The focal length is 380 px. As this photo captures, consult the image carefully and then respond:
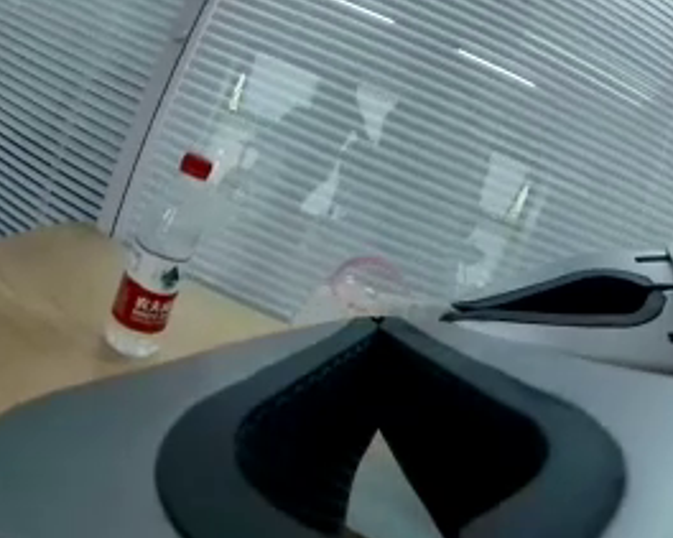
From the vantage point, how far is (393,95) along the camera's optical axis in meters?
0.566

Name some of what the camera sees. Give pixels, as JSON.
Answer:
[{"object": "pack", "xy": [386, 485]}]

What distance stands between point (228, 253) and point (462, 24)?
56.1 cm

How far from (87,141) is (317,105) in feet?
1.391

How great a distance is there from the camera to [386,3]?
0.517m

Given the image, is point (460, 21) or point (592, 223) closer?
point (460, 21)

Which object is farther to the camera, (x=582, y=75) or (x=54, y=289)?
(x=582, y=75)

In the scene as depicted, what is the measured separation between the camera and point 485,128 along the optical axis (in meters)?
0.576

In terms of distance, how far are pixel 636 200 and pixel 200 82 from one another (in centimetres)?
82.6

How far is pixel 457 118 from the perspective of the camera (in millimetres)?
573

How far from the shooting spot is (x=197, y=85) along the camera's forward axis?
1.879 feet

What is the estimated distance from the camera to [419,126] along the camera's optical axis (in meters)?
0.580

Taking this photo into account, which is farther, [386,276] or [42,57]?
[42,57]

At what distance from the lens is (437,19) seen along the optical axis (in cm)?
52.1

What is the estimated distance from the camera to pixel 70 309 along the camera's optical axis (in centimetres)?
42.4

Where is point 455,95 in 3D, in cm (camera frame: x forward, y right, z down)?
(56.1, 19.5, -27.6)

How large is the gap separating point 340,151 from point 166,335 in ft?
1.203

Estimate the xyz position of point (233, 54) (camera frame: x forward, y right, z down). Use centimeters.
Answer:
(55.5, -18.0, -34.0)
